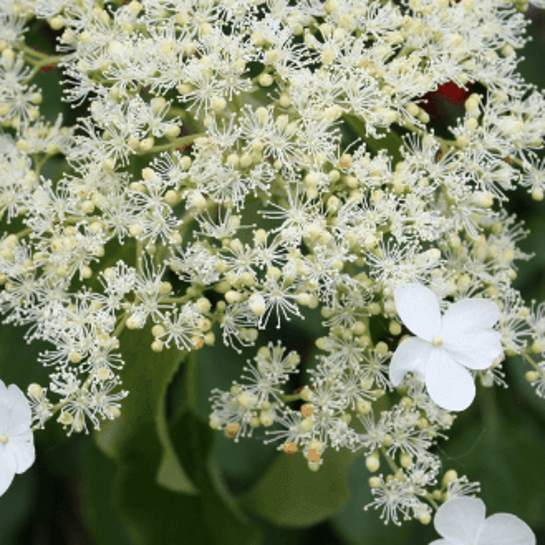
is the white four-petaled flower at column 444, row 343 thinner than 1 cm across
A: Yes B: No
B

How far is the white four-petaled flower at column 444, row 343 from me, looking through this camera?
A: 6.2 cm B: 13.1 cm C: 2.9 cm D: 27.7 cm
D

